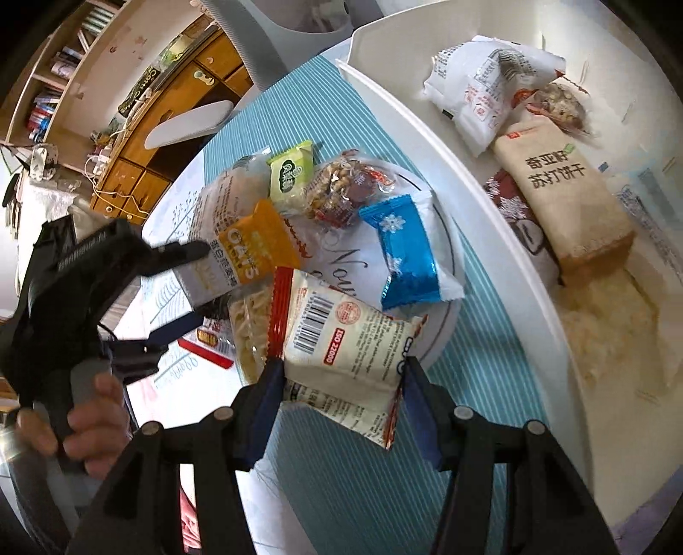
1. Depth to the white packet near 350,337, please.
4.2 in
2. How far is pixel 284,438 located from pixel 276,92?
16.3 in
3. Determine whether pixel 382,371 is located at a distance greater than 2 in from the camera. True or false?
true
4. Please tell me the depth of pixel 276,92 as seen from the camera.
10.9 in
